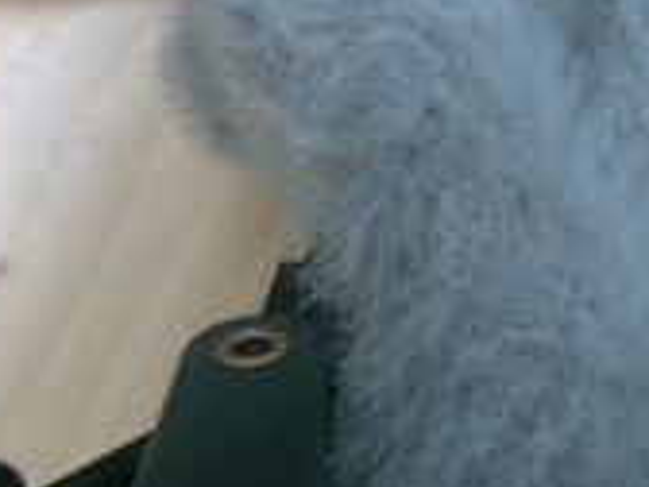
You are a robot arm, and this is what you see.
[request] Verify: the spot at [233, 210] has smaller depth from the camera than the spot at [303, 79].
[reply] no
[request] Verify: the spot at [639, 25] has smaller depth from the camera than the spot at [125, 75].
[reply] yes
[request] Verify: the spot at [504, 79] has smaller depth from the camera than the spot at [156, 183].
[reply] yes
[request] Let me know the depth of the spot at [198, 454]. Answer in a sentence.
[reply] The distance from the camera to the spot at [198, 454] comes out to 6.5 cm.
[request] distance from the spot at [303, 79] to the spot at [233, 210]? Answer in a sentence.
[reply] As the crow flies, the spot at [303, 79] to the spot at [233, 210] is 9.5 cm.
[request] Distance between the spot at [198, 454] and the spot at [125, 75] please
Answer in a sentence.
[reply] In the real scene, the spot at [198, 454] and the spot at [125, 75] are separated by 13.0 cm, point to point.
[request] What's the straight distance from the spot at [504, 79] over to the spot at [639, 25]? Answer in a sentence.
[reply] The Euclidean distance from the spot at [504, 79] to the spot at [639, 25] measures 1.6 cm.
